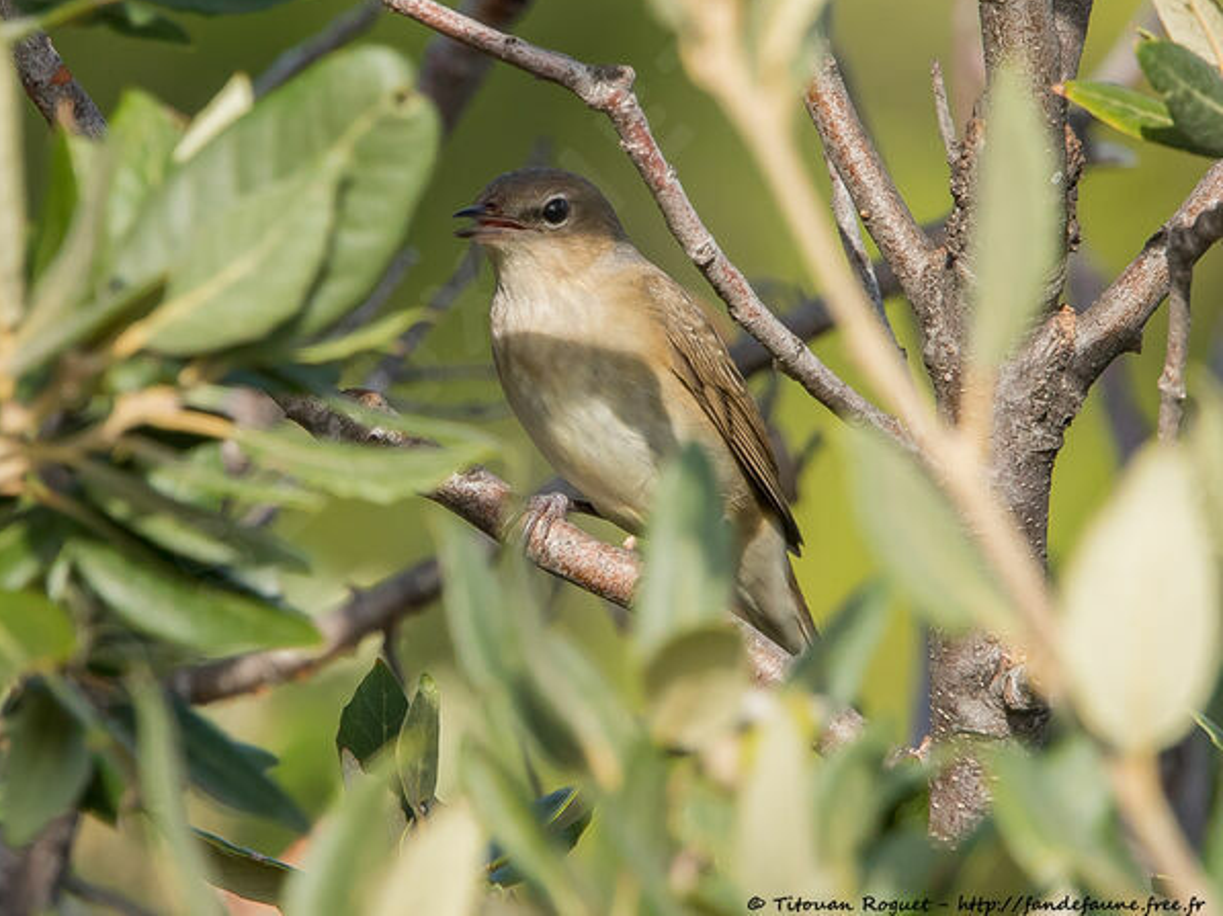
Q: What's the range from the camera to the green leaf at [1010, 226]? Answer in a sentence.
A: The camera is separated from the green leaf at [1010, 226] by 469 mm.
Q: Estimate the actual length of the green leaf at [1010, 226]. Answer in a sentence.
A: The object referred to as the green leaf at [1010, 226] is roughly 53 mm long.
